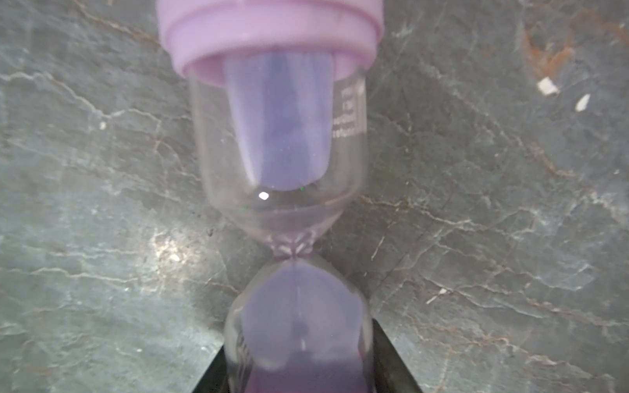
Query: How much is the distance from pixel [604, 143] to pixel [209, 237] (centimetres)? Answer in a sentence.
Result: I'd say 13.6 cm.
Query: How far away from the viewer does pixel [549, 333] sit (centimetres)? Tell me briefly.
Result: Roughly 10.7 cm from the viewpoint.
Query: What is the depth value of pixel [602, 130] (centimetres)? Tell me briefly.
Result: Roughly 8.9 cm from the viewpoint.
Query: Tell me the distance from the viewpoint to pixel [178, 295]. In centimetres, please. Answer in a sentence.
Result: That's 9.1 cm.
